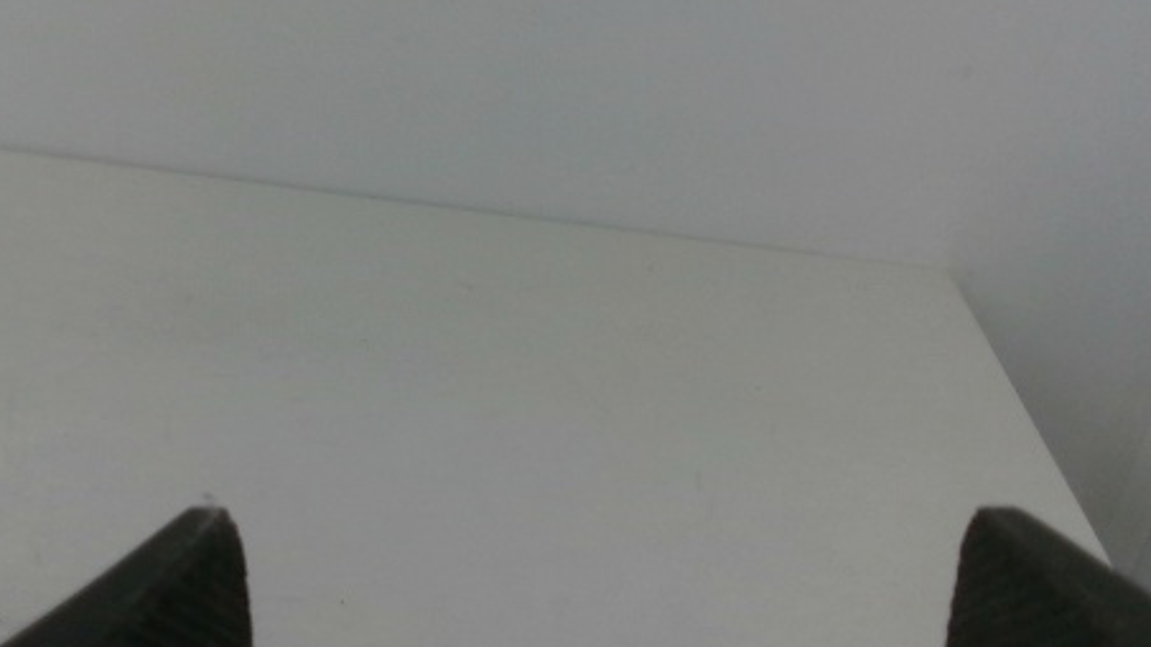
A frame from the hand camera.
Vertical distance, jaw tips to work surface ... 17.5 cm
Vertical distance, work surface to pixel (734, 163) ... 5.3 cm
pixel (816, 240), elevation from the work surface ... 1.5 cm
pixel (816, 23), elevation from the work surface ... 13.2 cm
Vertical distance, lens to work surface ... 25.7 cm
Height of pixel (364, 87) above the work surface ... 6.6 cm
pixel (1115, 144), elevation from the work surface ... 9.2 cm
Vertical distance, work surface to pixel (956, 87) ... 11.0 cm
